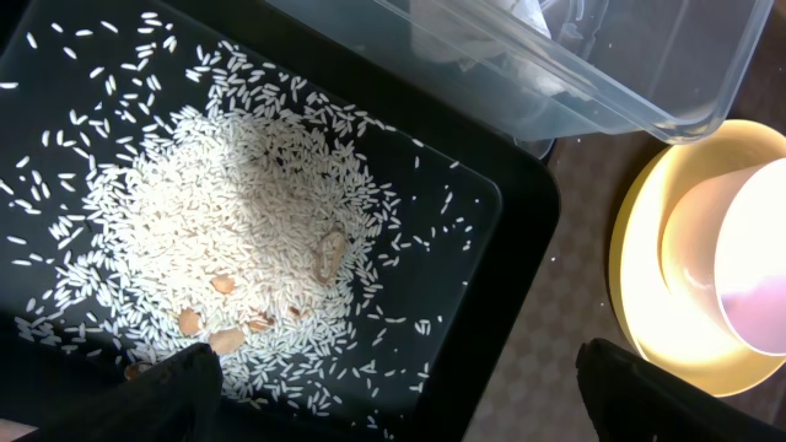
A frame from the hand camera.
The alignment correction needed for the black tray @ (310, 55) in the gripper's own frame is 0.04 meters left and 0.06 meters up.
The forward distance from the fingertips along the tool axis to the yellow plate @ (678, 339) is 0.14 meters.
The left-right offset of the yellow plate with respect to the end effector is 0.20 meters right.
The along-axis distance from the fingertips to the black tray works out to 0.13 meters.
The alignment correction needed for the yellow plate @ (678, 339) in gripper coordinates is 0.20 meters right and 0.12 meters down.
